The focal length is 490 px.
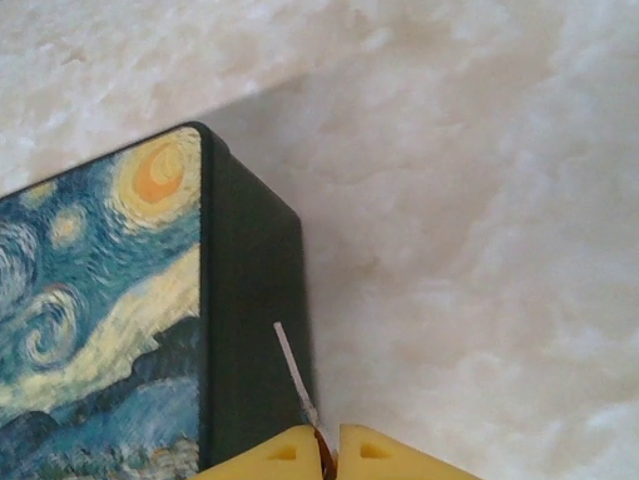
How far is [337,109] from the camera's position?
0.28 meters

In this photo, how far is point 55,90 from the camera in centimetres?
39.5

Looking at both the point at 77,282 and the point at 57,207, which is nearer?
the point at 77,282

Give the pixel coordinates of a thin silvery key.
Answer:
[292,369]

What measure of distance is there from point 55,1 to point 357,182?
0.35 metres

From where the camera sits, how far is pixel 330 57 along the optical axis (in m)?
0.29

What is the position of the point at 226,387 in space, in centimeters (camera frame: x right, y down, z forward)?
(-3.1, 4.9, 16.0)

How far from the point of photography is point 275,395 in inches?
7.47

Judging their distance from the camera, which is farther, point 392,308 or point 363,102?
point 363,102

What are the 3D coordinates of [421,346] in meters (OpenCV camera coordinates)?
(0.046, 0.048, 0.221)

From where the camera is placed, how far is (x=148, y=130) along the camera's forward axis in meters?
0.34

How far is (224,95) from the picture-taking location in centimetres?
31.6

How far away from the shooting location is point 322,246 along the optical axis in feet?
0.84

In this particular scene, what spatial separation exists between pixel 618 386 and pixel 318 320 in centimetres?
13.1

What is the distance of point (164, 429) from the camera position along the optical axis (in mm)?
153

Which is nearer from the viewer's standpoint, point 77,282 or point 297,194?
point 77,282

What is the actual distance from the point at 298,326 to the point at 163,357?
0.269 feet

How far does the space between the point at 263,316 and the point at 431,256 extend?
8.5 cm
